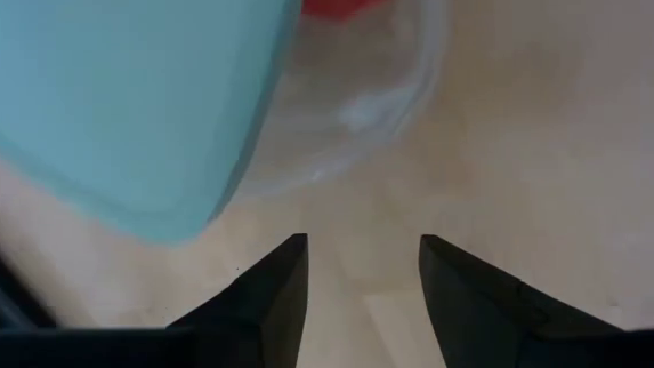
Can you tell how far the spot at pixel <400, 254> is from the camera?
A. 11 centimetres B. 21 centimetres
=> B
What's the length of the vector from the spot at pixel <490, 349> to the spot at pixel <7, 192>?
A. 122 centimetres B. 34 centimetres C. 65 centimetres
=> B
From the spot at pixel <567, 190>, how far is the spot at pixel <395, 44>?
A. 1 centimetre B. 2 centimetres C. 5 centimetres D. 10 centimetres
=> D
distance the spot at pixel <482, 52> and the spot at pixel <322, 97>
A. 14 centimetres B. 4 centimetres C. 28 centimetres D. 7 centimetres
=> D
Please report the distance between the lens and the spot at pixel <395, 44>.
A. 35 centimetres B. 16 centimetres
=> B
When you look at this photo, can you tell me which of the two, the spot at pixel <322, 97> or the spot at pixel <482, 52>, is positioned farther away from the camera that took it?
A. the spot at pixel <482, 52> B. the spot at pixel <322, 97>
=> B
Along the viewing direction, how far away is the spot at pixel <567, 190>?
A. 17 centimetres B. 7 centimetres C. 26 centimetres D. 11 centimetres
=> A
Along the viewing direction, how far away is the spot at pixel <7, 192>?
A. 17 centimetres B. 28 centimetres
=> B
